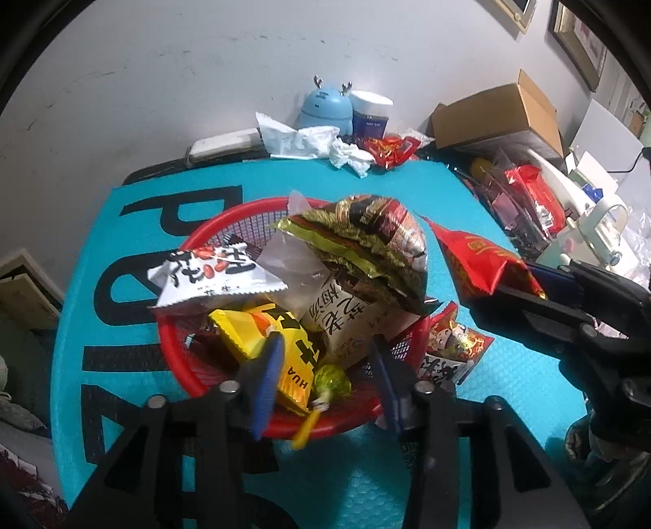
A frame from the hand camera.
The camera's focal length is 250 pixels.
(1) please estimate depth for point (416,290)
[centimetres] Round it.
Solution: Approximately 13 centimetres.
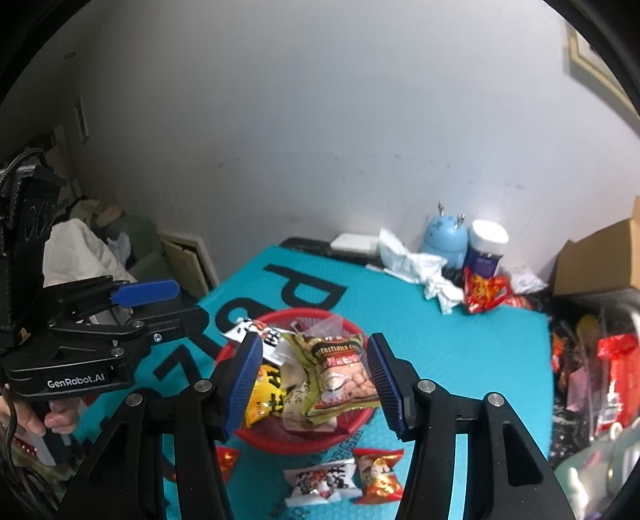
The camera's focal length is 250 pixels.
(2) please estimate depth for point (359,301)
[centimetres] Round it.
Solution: Approximately 39 centimetres.
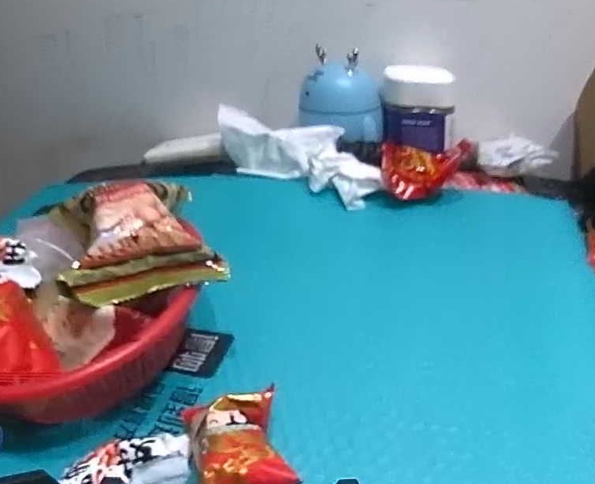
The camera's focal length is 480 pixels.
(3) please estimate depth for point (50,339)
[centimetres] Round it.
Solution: Approximately 22 centimetres.
